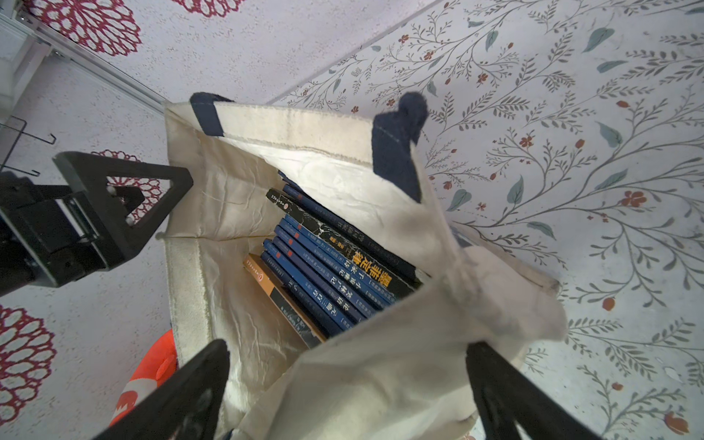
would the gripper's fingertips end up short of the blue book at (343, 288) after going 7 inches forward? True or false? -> false
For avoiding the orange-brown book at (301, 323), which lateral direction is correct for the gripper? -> right
